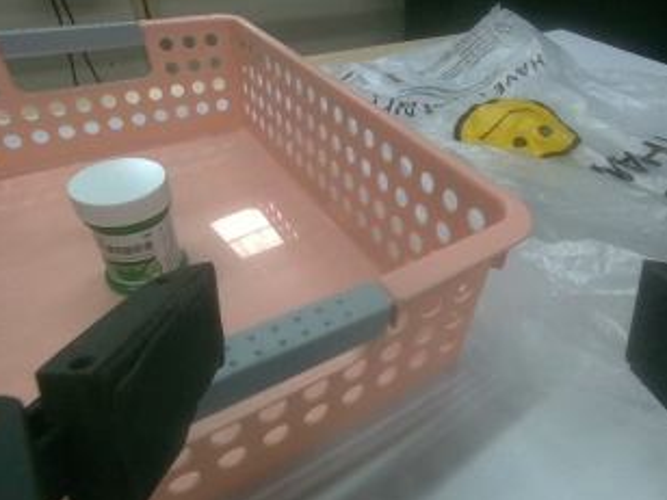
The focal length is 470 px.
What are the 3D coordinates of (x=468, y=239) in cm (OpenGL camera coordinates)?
(4.2, 0.3, -14.3)

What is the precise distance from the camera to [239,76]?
357 millimetres

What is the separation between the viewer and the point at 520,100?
1.276 ft

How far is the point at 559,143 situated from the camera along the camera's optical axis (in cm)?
35.1

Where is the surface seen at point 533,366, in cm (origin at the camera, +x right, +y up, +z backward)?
(9.1, -5.3, -20.5)

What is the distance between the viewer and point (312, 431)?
0.17m

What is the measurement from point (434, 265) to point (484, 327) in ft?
0.34

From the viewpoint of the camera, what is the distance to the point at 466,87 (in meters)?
0.43

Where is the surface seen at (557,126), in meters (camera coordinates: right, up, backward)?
(0.180, 0.099, -0.361)

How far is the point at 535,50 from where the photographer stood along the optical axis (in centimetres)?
43.6

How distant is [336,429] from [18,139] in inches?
11.13

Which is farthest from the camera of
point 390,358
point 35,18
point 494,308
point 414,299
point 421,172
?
point 35,18

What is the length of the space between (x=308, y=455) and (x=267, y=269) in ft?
0.35

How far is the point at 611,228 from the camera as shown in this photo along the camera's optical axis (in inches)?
11.03

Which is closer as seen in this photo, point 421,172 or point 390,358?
point 390,358

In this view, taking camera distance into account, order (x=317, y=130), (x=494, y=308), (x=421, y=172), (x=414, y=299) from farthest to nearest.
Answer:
(x=317, y=130) > (x=494, y=308) > (x=421, y=172) > (x=414, y=299)

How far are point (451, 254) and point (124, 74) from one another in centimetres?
152.5

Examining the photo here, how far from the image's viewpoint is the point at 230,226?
11.19 inches

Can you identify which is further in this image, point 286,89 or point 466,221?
point 286,89

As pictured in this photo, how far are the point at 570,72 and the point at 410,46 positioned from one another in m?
0.24

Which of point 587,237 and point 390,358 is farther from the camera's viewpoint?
point 587,237

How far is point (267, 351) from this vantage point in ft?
0.36

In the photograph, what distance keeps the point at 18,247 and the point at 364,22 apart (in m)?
1.75
